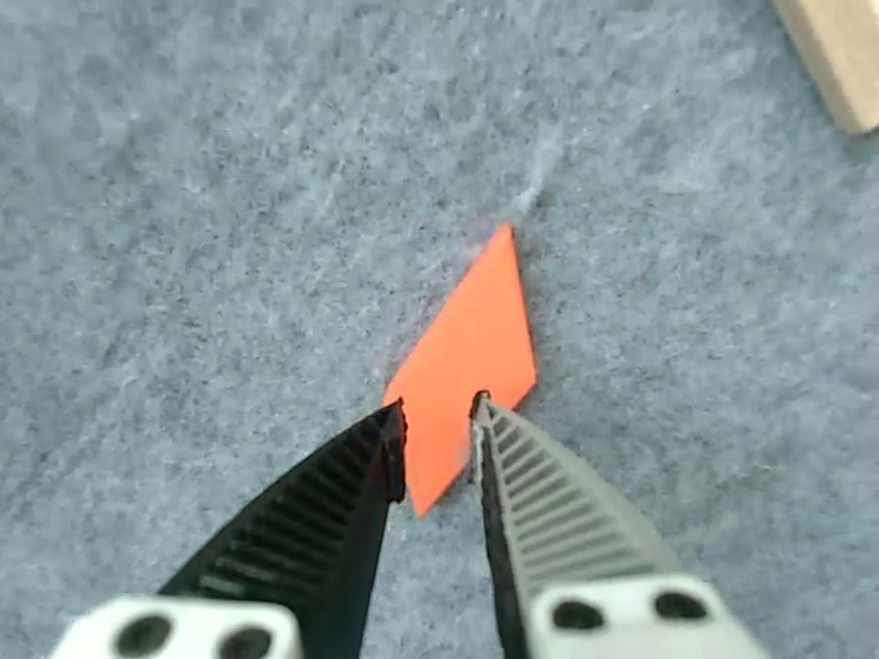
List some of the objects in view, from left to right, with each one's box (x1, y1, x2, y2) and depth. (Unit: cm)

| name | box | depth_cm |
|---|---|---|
| orange kite-shaped piece | [385, 225, 537, 516] | 13.7 |
| wooden block | [775, 0, 879, 133] | 10.6 |

